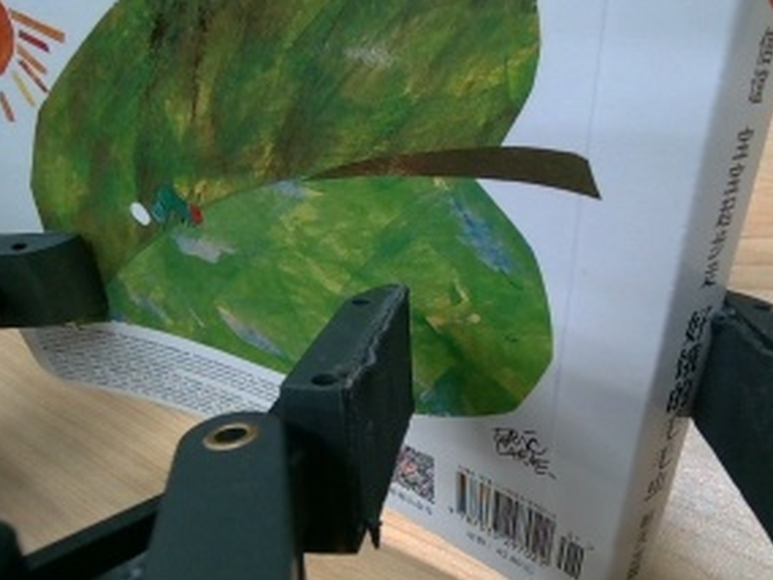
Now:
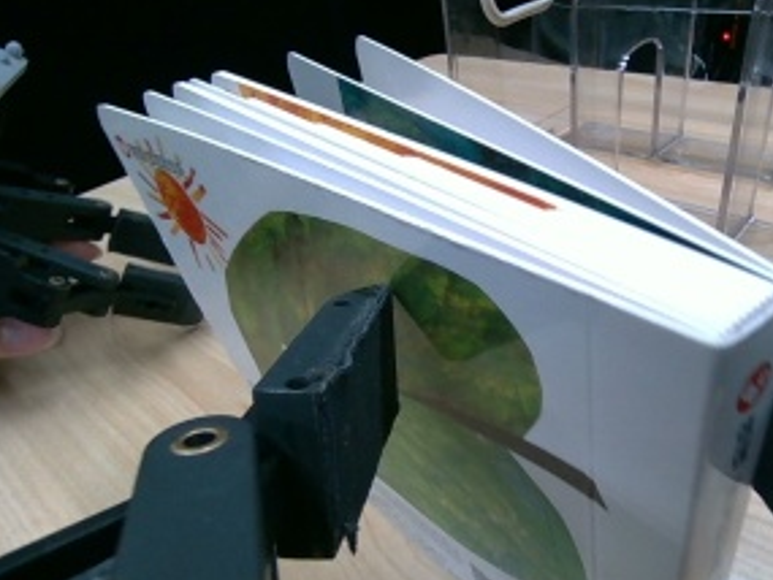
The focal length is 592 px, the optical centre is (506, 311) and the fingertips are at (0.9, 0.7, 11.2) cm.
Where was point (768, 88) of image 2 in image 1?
out of view
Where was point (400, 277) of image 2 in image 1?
[218, 127]
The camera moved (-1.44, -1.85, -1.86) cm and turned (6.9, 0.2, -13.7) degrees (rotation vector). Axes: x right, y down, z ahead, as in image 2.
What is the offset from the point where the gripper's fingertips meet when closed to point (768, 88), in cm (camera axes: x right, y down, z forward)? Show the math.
Match in image 1: out of view, so can't triangulate
Depth ~ 26.4 cm
Right of the camera ~ 11.8 cm
Down from the camera ~ -10.1 cm
From the fingertips = (right, down, depth) - fingertips = (11.8, -10.1, 26.4) - (0.9, 0.7, 11.2) = (10.9, -10.8, 15.2) cm
Between the fingers? no
